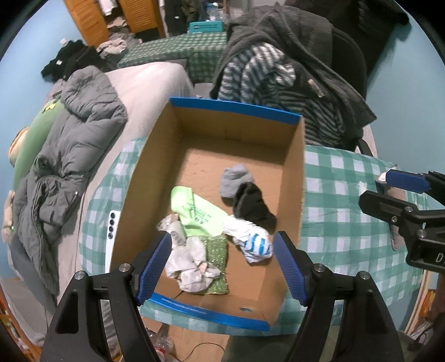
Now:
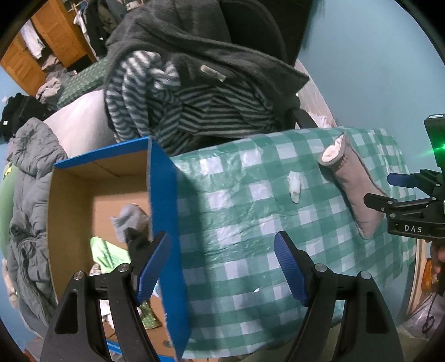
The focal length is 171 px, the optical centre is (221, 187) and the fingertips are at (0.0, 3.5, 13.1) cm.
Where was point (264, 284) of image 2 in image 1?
[332, 263]
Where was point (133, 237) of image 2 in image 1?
[250, 192]
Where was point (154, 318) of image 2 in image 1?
[226, 284]
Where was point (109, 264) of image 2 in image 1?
[192, 217]
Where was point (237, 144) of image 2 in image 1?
[329, 149]
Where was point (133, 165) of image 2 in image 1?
[256, 133]
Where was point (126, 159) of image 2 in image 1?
[258, 124]
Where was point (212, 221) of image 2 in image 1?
[307, 200]
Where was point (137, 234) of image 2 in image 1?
[255, 190]
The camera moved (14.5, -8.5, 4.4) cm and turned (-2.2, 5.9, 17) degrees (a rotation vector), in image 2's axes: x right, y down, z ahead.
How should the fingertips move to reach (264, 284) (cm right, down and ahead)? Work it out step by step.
Match in image 1: (332, 263)
Lens distortion: large, but it has little effect on this depth
Corrected for the turn = (332, 263) rotated by (2.2, -5.9, -17) degrees = (322, 220)
Shift in y = 220 - 284 = -64 px
Pixels from centre = 220 - 187 = 33 px
Depth = (focal length * move down - pixels from centre * move ahead) / shift = (171 * (-8.5) - 33 * 4.4) / (-64) = (-1453.5 - 145.2) / (-64) = -1598.7 / (-64) = 25.0 cm
Right of the camera ≈ 7.3 cm
Down from the camera ≈ 16.5 cm
Offset = (right, down, depth) - fingertips = (7.3, 16.5, 25.0) - (0.0, 3.5, 13.1) = (7.3, 13.0, 11.9) cm
Between the fingers? no
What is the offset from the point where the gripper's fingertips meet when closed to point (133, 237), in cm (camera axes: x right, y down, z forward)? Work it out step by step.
Match in image 1: (250, 192)
Lens distortion: too large to triangulate
Depth ≈ 21.6 cm
Right of the camera ≈ -12.7 cm
Down from the camera ≈ 7.2 cm
Offset = (right, down, depth) - fingertips = (-12.7, 7.2, 21.6) - (0.0, 3.5, 13.1) = (-12.7, 3.7, 8.5) cm
Between the fingers? no
